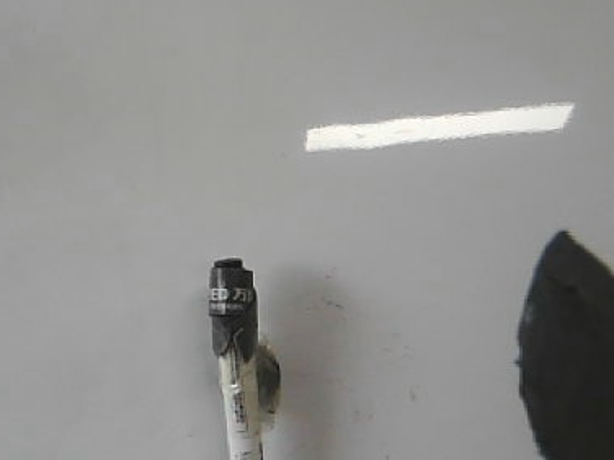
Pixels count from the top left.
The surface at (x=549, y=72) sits 0.381 metres from the camera.
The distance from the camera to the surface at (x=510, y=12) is 0.379 metres.
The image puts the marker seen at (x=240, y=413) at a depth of 0.343 metres.
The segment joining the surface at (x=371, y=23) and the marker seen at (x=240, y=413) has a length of 0.187 metres.
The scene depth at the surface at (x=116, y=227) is 0.377 metres.
